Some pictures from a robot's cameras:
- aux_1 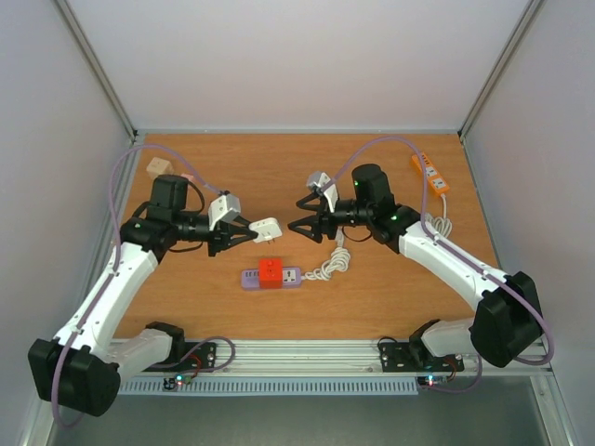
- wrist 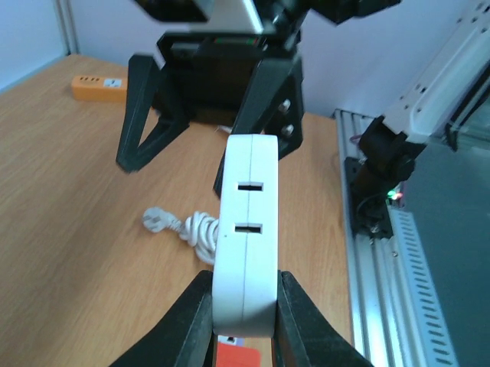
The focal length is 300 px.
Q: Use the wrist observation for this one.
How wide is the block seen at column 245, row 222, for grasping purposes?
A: roughly 1.6 centimeters
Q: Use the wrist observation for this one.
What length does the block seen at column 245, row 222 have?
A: Around 5.7 centimeters, longest side.
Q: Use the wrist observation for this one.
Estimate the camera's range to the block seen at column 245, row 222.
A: I'd say 8.1 centimeters.
